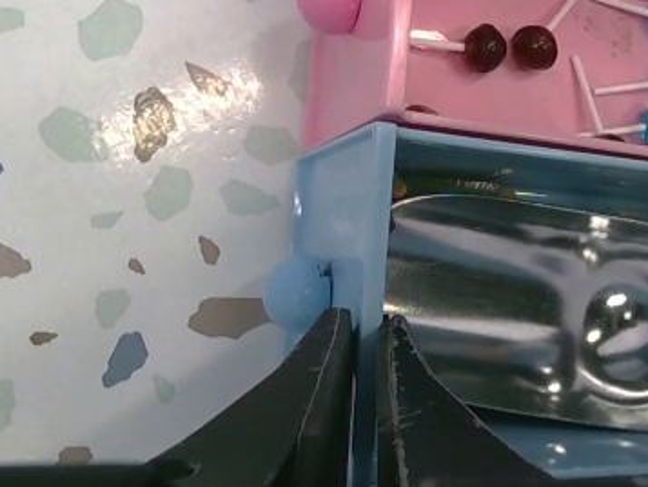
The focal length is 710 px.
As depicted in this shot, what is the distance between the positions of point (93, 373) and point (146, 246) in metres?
0.036

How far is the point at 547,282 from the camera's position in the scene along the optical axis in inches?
7.46

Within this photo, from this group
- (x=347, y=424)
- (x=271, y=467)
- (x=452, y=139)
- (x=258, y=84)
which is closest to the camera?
(x=271, y=467)

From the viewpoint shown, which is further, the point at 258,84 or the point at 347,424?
the point at 258,84

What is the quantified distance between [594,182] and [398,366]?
0.102 m

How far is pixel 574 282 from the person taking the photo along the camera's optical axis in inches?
7.46

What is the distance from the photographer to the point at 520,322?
0.621 ft

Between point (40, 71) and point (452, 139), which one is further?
point (40, 71)

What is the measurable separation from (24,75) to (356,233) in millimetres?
107

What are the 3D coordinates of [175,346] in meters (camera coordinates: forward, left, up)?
(0.204, 0.041, -0.028)

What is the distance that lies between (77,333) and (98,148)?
50 millimetres

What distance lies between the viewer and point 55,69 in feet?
0.642

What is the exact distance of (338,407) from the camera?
101 mm

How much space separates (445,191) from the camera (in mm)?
197

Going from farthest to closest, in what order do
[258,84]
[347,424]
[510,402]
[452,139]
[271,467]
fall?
[258,84] → [510,402] → [452,139] → [347,424] → [271,467]

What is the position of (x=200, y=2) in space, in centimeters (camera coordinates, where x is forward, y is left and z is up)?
(20.5, 3.5, 6.9)

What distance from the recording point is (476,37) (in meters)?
0.210

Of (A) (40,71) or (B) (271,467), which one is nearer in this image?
(B) (271,467)

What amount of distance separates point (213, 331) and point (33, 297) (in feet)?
0.156

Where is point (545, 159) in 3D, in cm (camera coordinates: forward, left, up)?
(15.5, -5.0, 1.9)

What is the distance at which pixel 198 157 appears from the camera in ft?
0.673

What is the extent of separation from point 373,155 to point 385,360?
0.044 meters

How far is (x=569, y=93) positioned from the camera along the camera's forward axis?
0.751ft
